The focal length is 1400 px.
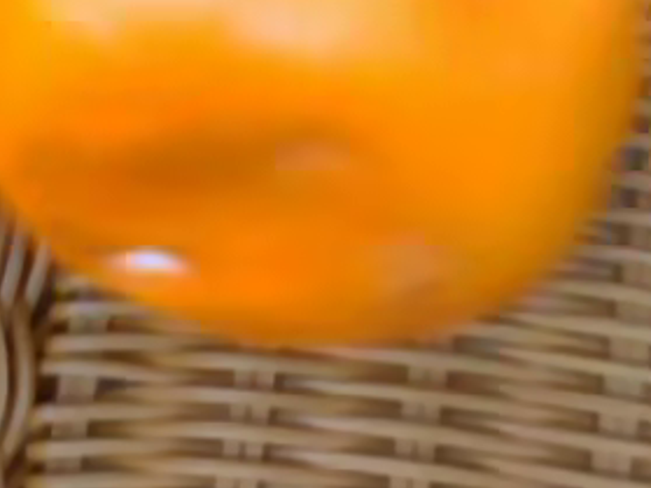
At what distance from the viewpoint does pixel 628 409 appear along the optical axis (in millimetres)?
211

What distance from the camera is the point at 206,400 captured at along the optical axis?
21.4cm

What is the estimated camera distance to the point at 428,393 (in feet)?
0.696

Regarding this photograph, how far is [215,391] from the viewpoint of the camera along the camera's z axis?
21.4cm

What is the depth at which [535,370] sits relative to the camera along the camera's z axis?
0.695 feet

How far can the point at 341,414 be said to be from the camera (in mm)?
212

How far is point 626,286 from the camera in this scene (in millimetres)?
213

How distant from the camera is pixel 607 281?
0.213 metres

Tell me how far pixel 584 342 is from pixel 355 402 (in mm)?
36

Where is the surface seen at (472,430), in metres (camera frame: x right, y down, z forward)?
(0.022, 0.028, 0.211)

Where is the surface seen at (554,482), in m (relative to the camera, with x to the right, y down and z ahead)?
(0.035, 0.036, 0.210)

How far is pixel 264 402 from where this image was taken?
0.213 m

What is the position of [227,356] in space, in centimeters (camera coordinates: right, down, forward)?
(-1.5, 1.7, 21.4)
